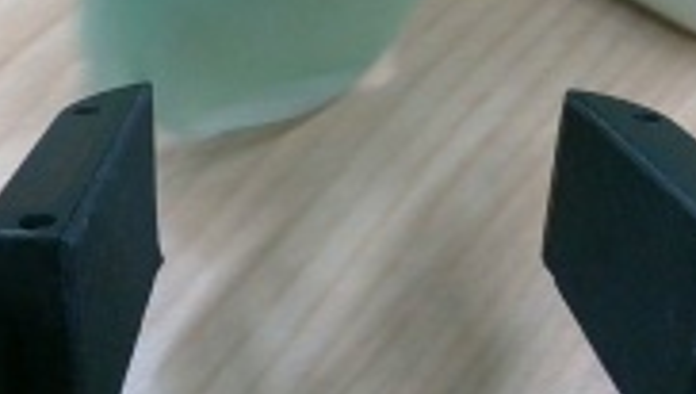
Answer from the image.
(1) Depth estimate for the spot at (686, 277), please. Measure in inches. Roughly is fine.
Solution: 3in
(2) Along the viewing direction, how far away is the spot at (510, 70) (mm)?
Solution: 140mm
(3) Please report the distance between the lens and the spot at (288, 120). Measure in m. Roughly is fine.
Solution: 0.13m
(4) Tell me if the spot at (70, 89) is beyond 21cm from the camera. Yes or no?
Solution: No
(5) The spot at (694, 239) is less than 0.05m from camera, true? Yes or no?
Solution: No
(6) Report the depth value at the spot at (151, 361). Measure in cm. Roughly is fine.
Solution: 12cm
